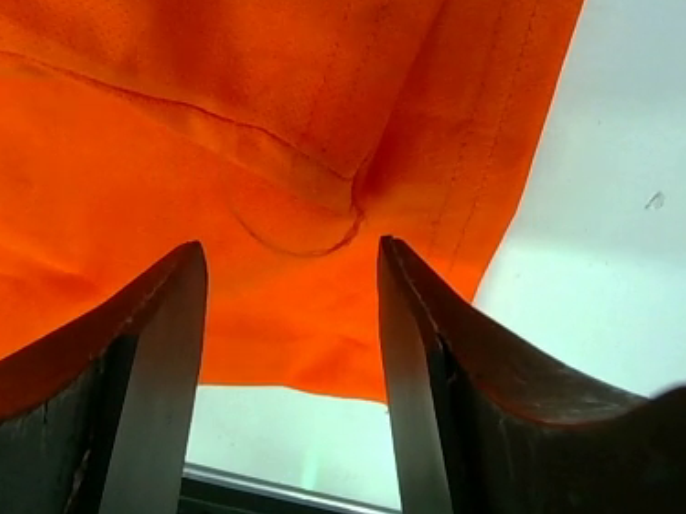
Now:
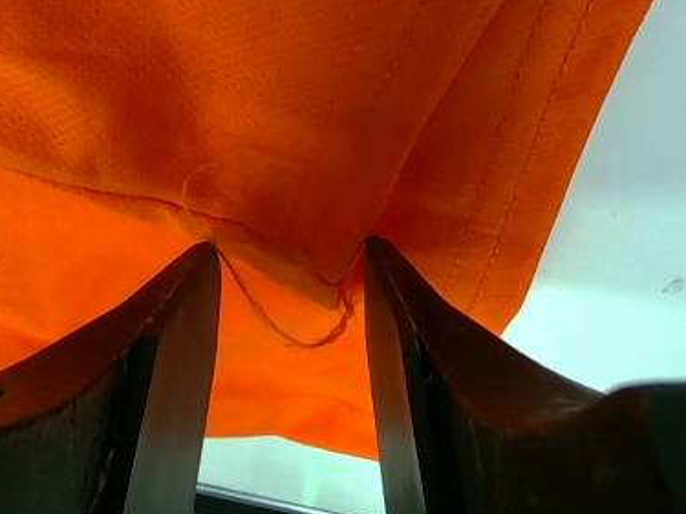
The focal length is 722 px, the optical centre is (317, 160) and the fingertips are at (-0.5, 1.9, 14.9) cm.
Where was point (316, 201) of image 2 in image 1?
[332, 103]
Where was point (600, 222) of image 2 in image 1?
[585, 132]
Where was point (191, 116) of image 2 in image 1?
[223, 21]
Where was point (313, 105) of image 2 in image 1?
[332, 6]
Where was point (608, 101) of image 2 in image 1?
out of view
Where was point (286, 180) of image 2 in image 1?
[305, 84]
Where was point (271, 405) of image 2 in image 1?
[277, 348]
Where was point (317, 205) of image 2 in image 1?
[333, 107]
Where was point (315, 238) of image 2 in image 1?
[330, 138]
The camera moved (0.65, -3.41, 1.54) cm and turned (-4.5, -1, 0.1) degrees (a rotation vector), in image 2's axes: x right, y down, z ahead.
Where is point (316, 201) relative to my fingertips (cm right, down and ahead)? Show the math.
Same point in image 1: (332, 103)
Lens distortion: small
Corrected for the turn = (332, 103) rotated by (4.5, 1, -0.1) degrees = (345, 45)
Disparity in y = 45 - 201 = -156 px
Pixels from centre = 45 - 160 = -115 px
Depth = (focal length * move down - pixels from centre * move ahead) / disparity = (722 * (-3.41) - (-115) * 1.54) / (-156) = (-2462.02 - (-177.1)) / (-156) = -2284.92 / (-156) = 14.6 cm
Right of the camera = (x - centre x) * depth / focal length = (316 - 317) * 14.6 / 722 = 0.0 cm
Down from the camera = (y - centre y) * depth / focal length = (201 - 160) * 14.6 / 722 = 0.8 cm
Offset = (right, down, depth) - fingertips = (0.0, 0.8, 14.6) - (-0.5, 1.9, 14.9) = (0.5, -1.1, -0.3) cm
Would the fingertips close on that exact spot? maybe
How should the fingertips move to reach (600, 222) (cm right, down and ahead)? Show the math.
Same point in image 1: (585, 132)
Lens distortion: small
Corrected for the turn = (585, 132) rotated by (4.5, 1, -0.1) degrees = (601, 74)
Disparity in y = 74 - 222 = -148 px
Pixels from centre = 74 - 160 = -86 px
Depth = (focal length * move down - pixels from centre * move ahead) / disparity = (722 * (-3.41) - (-86) * 1.54) / (-148) = (-2462.02 - (-132.44)) / (-148) = -2329.58 / (-148) = 15.7 cm
Right of the camera = (x - centre x) * depth / focal length = (600 - 317) * 15.7 / 722 = 6.2 cm
Down from the camera = (y - centre y) * depth / focal length = (222 - 160) * 15.7 / 722 = 1.3 cm
Offset = (right, down, depth) - fingertips = (6.2, 1.3, 15.7) - (-0.5, 1.9, 14.9) = (6.7, -0.6, 0.8) cm
Would the fingertips close on that exact spot? no
